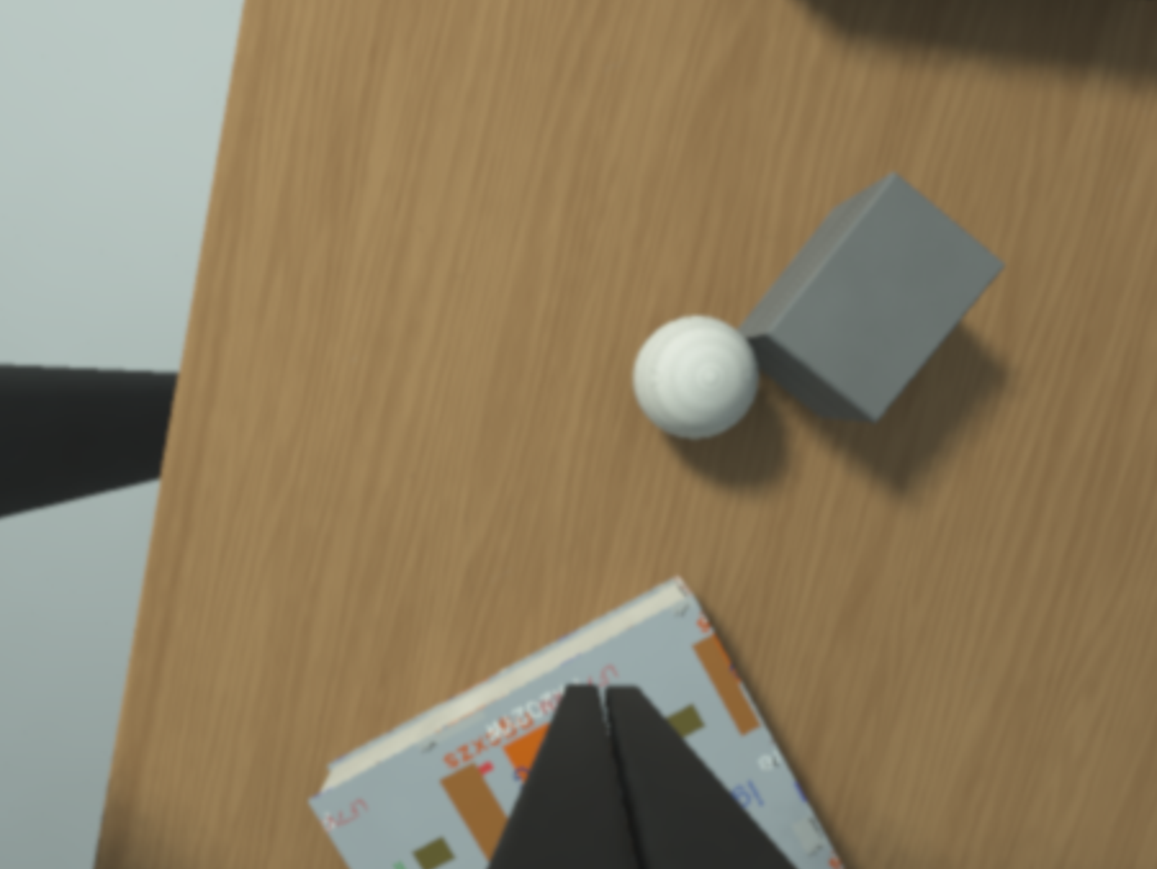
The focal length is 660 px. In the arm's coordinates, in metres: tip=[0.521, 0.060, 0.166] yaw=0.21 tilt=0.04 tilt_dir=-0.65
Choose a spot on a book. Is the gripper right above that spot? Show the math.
Book: pixel (484, 739)
Going straight down, the gripper lands at: (561, 521)
Error right in the picture ≈ -0.029 m
Error up in the picture ≈ -0.078 m
Picture right, in the arm's axes = (cos(yaw), sin(yaw)) = (cos(0.21), sin(0.21)) = (0.978, 0.208)
Picture up, in the arm's axes = (-sin(yaw), cos(yaw)) = (-0.208, 0.978)
Move = error right × picture right + error up × picture up = -0.029 × (0.978, 0.208) + (-0.078) × (-0.208, 0.978) = (-0.012, -0.082) m
New position = tip + move = (0.521, 0.060) + (-0.012, -0.082) = (0.509, -0.022) m
Length of the move = √((-0.012)² + (-0.082)²) = 0.083 m
Lined up (within 0.02 m)? 0.083 ≥ 0.02, so no
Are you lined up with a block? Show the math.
Block: pixel (867, 302)
Going straight down, the gripper lands at: (561, 521)
Error right in the picture ≈ 0.093 m
Error up in the picture ≈ 0.081 m
Picture right, in the arm's axes = (cos(yaw), sin(yaw)) = (cos(0.21), sin(0.21)) = (0.978, 0.208)
Picture up, in the arm's axes = (-sin(yaw), cos(yaw)) = (-0.208, 0.978)
Move = error right × picture right + error up × picture up = 0.093 × (0.978, 0.208) + 0.081 × (-0.208, 0.978) = (0.074, 0.099) m
New position = tip + move = (0.521, 0.060) + (0.074, 0.099) = (0.595, 0.159) m
Length of the move = √(0.074² + 0.099²) = 0.124 m
Lined up (within 0.02 m)? 0.124 ≥ 0.02, so no
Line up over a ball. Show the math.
Ball: pixel (695, 376)
Going straight down, the gripper lands at: (561, 521)
Error right in the picture ≈ 0.040 m
Error up in the picture ≈ 0.057 m
Picture right, in the arm's axes = (cos(yaw), sin(yaw)) = (cos(0.21), sin(0.21)) = (0.978, 0.208)
Picture up, in the arm's axes = (-sin(yaw), cos(yaw)) = (-0.208, 0.978)
Move = error right × picture right + error up × picture up = 0.040 × (0.978, 0.208) + 0.057 × (-0.208, 0.978) = (0.027, 0.064) m
New position = tip + move = (0.521, 0.060) + (0.027, 0.064) = (0.548, 0.124) m
Length of the move = √(0.027² + 0.064²) = 0.069 m
Lined up before the move (within 0.02 m)? 0.069 ≥ 0.02, so no
